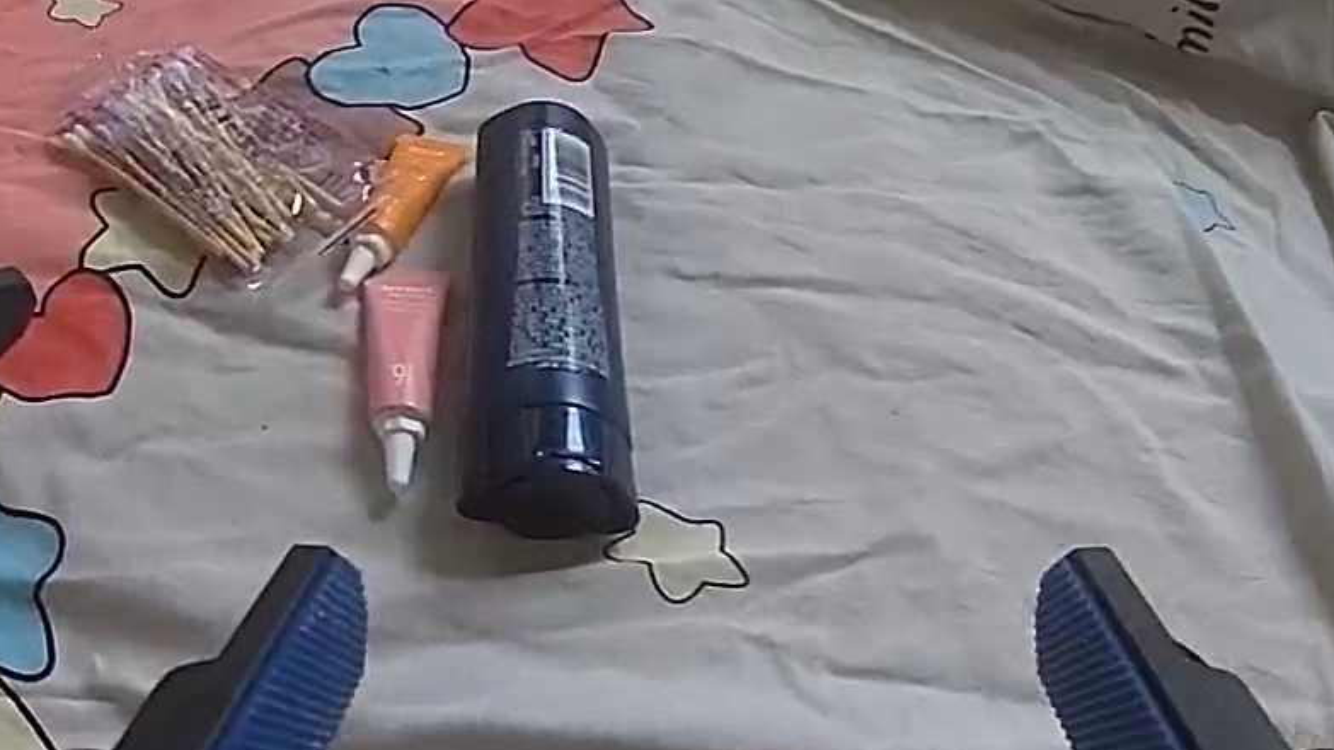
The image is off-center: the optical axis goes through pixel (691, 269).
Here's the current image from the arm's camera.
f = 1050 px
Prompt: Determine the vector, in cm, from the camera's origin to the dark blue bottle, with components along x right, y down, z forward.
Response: [-3.5, 2.3, 24.3]

